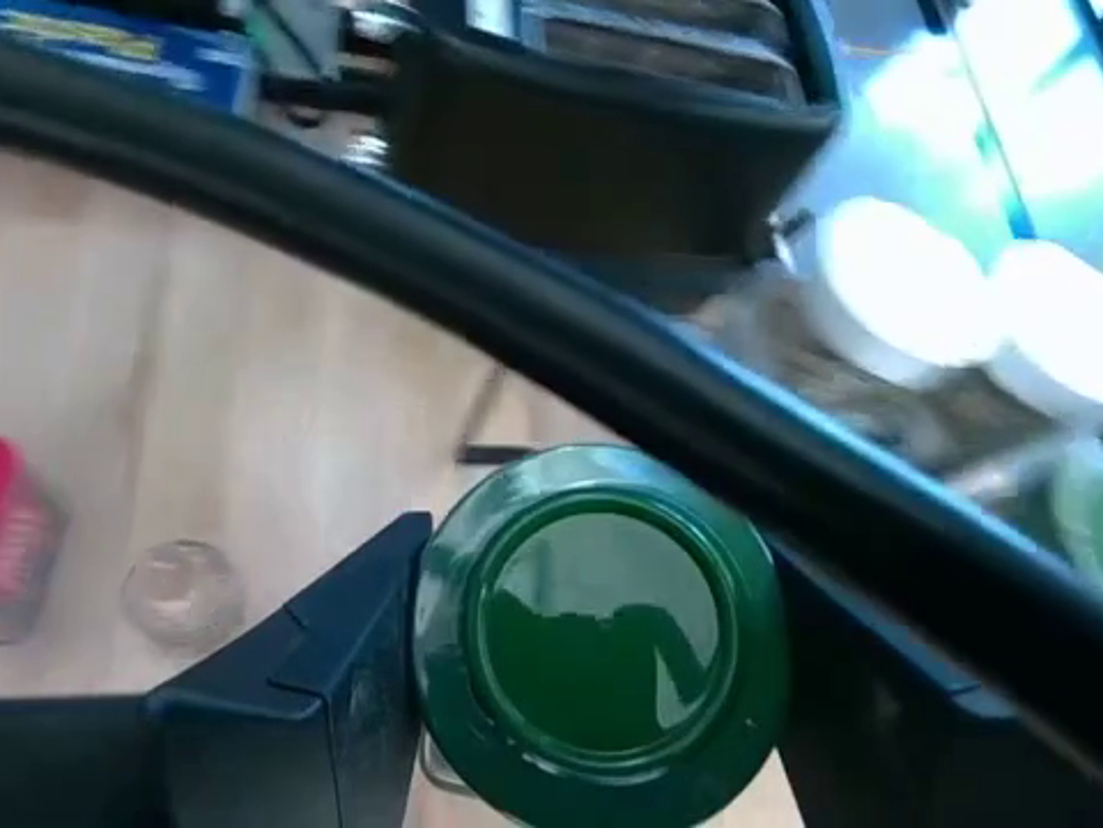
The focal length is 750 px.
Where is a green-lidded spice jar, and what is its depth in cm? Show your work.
Pixel: (600, 633)
Opposite edges: (414, 635), (784, 635)
Span in the image = 784 - 414 = 370 px
True span ~ 4.2 cm
Depth = focal length * true span / span in the image = 750 * 4.2 / 370 = 8.5 cm
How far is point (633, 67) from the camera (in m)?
0.340
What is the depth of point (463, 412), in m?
0.419
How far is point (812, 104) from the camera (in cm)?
35.8
